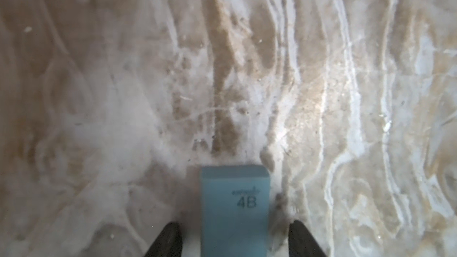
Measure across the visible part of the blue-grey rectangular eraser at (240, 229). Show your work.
True span ~ 2.4 cm
Endpoints: (201, 229), (267, 229)
Span in the image = 267 - 201 = 66 px
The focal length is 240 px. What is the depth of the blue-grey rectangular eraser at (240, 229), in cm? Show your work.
Depth = focal length * true span / span in the image = 240 * 2.4 / 66 = 8.7 cm
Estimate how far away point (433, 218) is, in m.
0.107
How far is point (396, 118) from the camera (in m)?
0.096
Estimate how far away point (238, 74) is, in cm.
8.7
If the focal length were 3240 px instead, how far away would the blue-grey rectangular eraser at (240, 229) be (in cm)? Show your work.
Depth = focal length * true span / span in the image = 3240 * 2.4 / 66 = 117.8 cm
